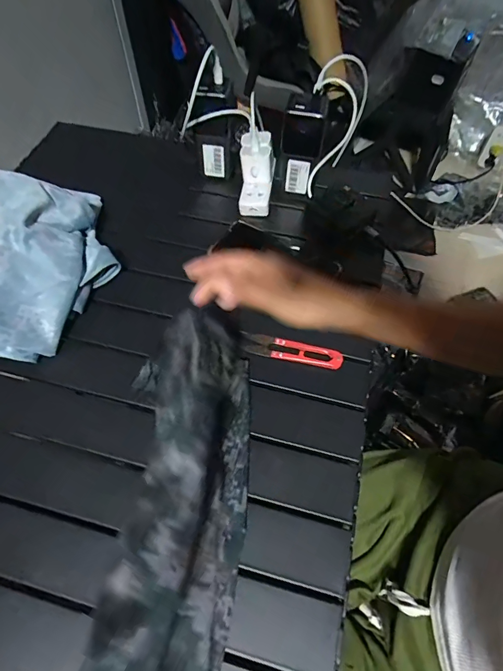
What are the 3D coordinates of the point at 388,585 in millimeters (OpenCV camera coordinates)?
(144, 261, 399)

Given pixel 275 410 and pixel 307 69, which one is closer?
pixel 275 410

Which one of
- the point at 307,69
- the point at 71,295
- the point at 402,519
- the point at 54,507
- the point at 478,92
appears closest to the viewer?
the point at 54,507

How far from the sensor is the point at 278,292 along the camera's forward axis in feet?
1.07

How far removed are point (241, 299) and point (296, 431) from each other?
0.15 metres

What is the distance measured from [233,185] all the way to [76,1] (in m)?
1.04

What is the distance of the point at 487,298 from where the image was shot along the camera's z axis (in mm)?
1045

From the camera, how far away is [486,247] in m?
1.13

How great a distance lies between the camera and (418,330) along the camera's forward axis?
34.6 centimetres

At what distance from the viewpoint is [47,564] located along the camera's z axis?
334mm

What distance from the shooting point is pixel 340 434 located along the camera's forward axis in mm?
399

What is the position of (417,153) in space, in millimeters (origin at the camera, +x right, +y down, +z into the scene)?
(606, -665, 1393)

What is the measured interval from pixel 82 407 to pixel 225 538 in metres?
0.20

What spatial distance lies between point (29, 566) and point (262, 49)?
1175mm

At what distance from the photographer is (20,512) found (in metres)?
0.36

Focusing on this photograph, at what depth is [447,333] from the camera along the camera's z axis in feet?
1.12

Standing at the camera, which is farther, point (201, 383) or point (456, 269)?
point (456, 269)

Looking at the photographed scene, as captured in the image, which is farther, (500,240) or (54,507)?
(500,240)

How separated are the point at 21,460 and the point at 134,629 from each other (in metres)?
0.22

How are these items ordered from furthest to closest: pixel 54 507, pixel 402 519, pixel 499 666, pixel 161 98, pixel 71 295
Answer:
pixel 161 98, pixel 71 295, pixel 402 519, pixel 54 507, pixel 499 666

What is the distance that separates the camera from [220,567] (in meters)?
0.33

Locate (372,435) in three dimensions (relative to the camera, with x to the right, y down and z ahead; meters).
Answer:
(0.231, 0.192, 0.729)

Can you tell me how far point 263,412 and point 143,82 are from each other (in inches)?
41.91
